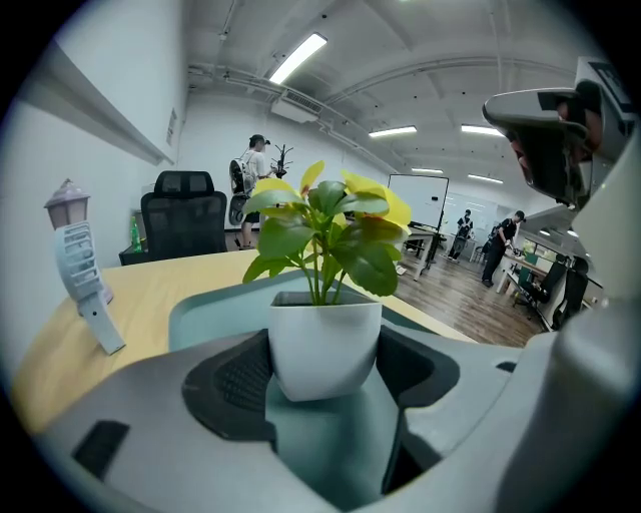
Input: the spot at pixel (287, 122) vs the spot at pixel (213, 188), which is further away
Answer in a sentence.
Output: The farther one is the spot at pixel (287, 122).
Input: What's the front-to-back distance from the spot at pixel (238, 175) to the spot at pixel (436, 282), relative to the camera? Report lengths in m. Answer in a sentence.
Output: It's 0.52 metres farther away.
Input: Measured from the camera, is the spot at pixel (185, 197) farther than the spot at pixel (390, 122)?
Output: nope
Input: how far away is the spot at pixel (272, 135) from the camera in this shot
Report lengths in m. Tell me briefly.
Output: Maybe 2.96 metres.
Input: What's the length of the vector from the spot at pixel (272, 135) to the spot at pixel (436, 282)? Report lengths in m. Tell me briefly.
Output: Somewhere around 4.61 metres.
